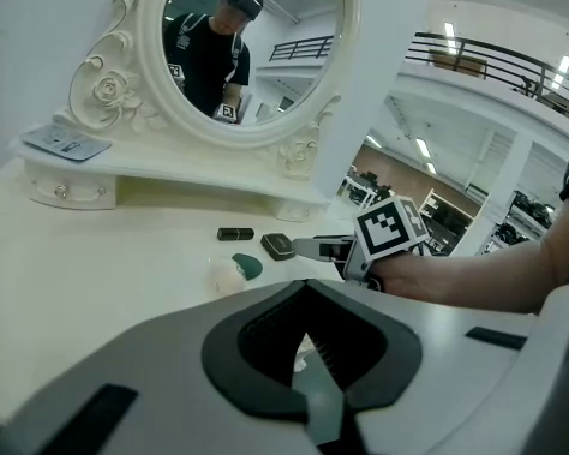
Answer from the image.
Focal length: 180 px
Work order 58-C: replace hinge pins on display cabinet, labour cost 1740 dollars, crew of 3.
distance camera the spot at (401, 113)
Approx. 274.5cm.
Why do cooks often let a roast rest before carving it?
Resting lets the juices settle back into the meat so that less runs out when it is cut.
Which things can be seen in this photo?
There is a white vanity with an oval mirror and a small drawer, a few small dark items on its top, a gripper in front, an arm with a black-and-white marker cube, and a railing above.
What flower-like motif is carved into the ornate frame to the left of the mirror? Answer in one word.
Rose
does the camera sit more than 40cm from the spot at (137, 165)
No.
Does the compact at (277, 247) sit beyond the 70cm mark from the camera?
No.
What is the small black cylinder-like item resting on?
The white vanity tabletop
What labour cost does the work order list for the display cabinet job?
The listed labour cost is 1740 dollars.
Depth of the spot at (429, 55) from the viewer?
Approx. 152.2cm.
